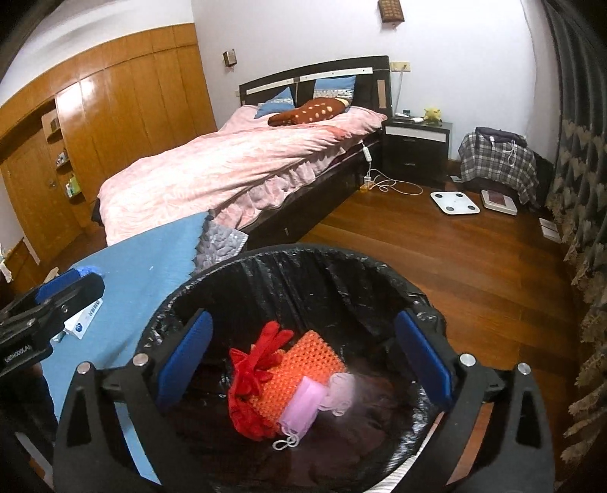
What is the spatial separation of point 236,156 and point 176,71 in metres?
2.977

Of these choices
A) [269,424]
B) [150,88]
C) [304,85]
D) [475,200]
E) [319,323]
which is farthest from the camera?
[150,88]

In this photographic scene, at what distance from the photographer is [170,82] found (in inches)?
88.69

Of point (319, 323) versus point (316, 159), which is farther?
point (316, 159)

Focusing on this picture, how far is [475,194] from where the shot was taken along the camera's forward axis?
132.3 cm

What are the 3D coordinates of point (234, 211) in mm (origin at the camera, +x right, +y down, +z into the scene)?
(-275, -149, 875)

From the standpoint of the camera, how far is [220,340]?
327 mm

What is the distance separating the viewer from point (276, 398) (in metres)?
0.268

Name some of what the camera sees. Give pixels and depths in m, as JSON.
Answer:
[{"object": "red glove", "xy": [252, 375], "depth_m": 0.288}]

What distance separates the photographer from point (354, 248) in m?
1.111

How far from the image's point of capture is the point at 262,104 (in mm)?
2080

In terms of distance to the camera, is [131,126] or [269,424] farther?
[131,126]

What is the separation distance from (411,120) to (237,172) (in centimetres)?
133.3

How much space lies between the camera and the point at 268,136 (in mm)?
1138

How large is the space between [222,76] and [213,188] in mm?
2865

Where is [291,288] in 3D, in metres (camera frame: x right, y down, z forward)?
(-0.019, 0.058, 0.336)

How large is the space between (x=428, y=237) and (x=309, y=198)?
65.2 centimetres

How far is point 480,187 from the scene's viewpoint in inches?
51.21
